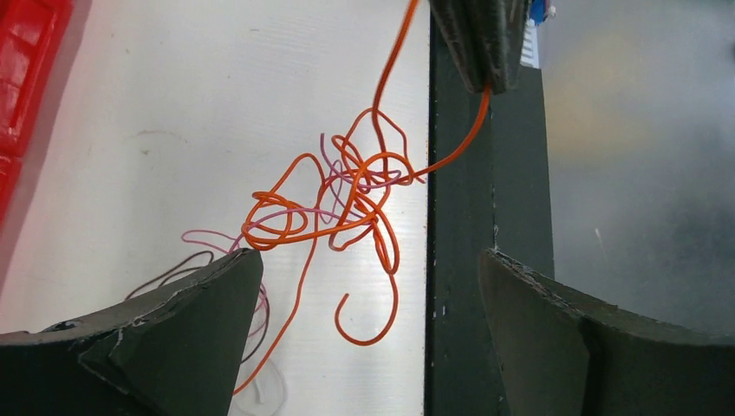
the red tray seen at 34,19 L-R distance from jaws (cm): left 22
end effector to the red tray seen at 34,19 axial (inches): 7
